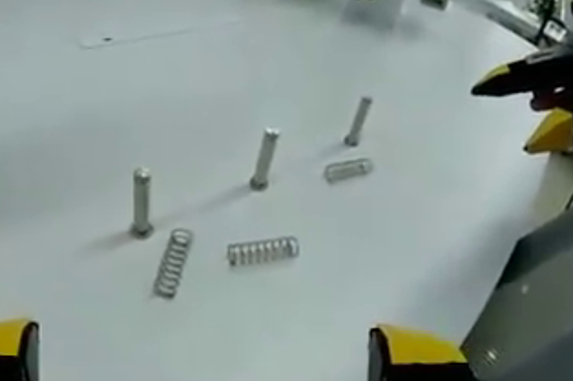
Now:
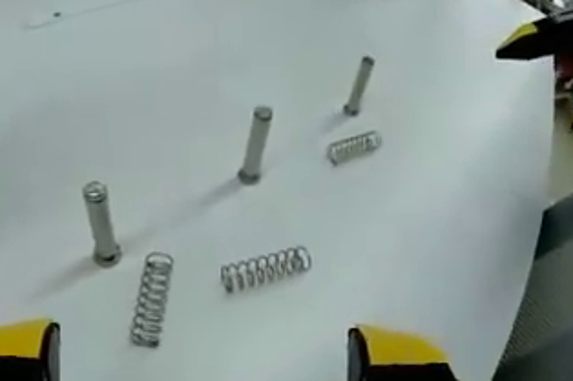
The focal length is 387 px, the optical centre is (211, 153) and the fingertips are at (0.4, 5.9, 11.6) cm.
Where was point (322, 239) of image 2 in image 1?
[311, 236]
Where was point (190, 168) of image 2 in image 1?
[211, 171]
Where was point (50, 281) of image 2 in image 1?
[89, 246]
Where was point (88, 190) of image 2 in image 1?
[138, 171]
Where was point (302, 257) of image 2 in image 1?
[292, 246]
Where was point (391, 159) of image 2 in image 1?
[380, 182]
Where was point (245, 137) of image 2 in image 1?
[256, 152]
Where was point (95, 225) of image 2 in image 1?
[137, 202]
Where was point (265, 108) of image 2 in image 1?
[274, 130]
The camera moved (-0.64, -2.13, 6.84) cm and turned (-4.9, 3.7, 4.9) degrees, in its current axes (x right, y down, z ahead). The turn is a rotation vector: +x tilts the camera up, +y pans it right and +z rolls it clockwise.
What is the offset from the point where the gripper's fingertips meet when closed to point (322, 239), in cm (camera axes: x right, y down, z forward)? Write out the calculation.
In image 1: (311, 236)
Lens distortion: small
Without the rotation = (311, 236) rotated by (4.9, -3.7, -4.9) degrees = (289, 193)
Disparity in y = 193 - 239 = -46 px
Pixels from centre = 193 - 153 = 40 px
Depth = (focal length * move down - pixels from centre * move ahead) / disparity = (387 * (-2.13) - 40 * 6.84) / (-46) = (-824.31 - 273.6) / (-46) = -1097.91 / (-46) = 23.9 cm
Right of the camera ~ 7.2 cm
Down from the camera ~ 5.6 cm
From the fingertips = (right, down, depth) - fingertips = (7.2, 5.6, 23.9) - (0.4, 5.9, 11.6) = (6.8, -0.3, 12.3) cm
Between the fingers? no
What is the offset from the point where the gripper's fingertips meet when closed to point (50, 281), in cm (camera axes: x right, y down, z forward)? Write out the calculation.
In image 1: (89, 246)
Lens distortion: too large to triangulate
Depth by eye ~ 19.9 cm
Right of the camera ~ -9.2 cm
Down from the camera ~ 7.3 cm
From the fingertips = (right, down, depth) - fingertips = (-9.2, 7.3, 19.9) - (0.4, 5.9, 11.6) = (-9.6, 1.4, 8.3) cm
Between the fingers? no
